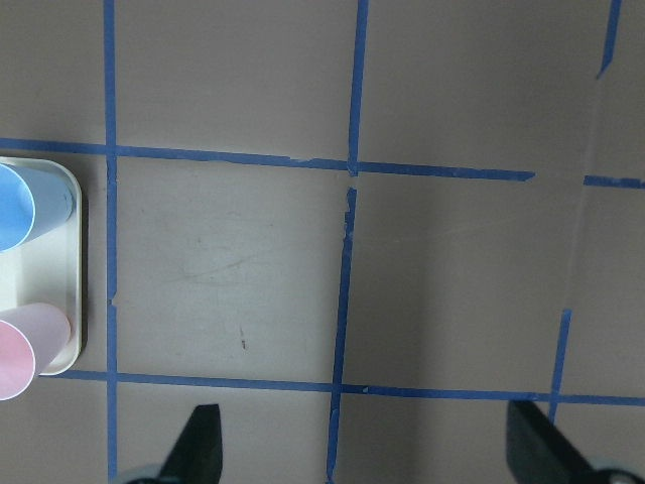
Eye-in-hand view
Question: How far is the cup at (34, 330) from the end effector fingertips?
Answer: 38.0 cm

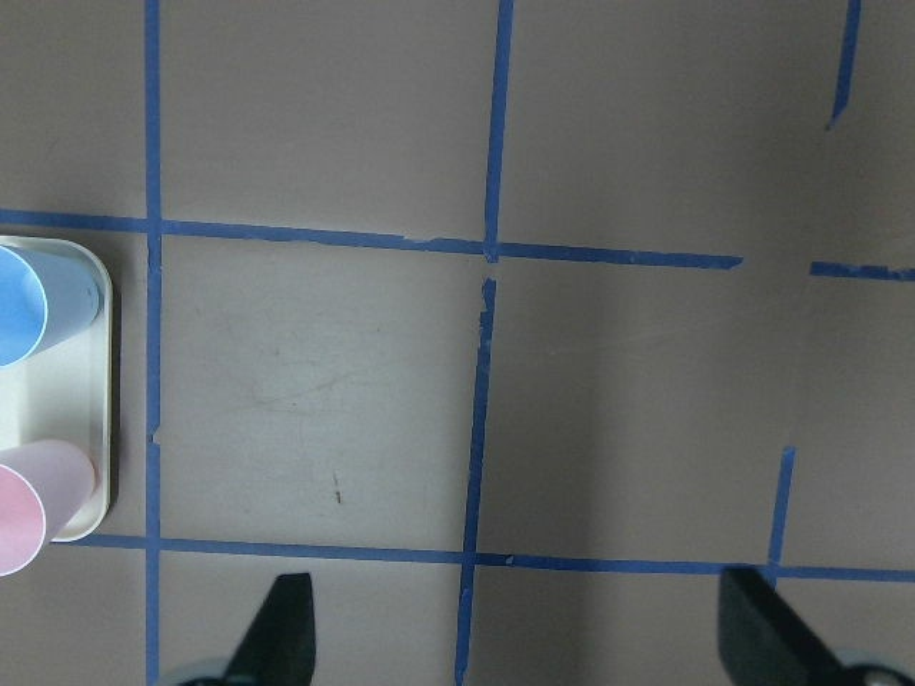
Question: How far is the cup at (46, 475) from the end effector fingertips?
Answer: 39.2 cm

